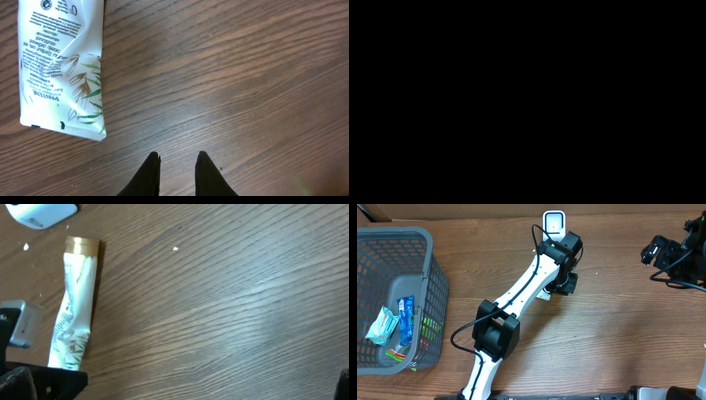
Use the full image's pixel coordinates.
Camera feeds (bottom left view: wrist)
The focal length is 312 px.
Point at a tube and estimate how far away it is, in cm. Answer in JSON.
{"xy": [74, 315], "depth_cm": 45.5}
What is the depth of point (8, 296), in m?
0.537
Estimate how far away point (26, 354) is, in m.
0.516
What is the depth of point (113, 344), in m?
0.465
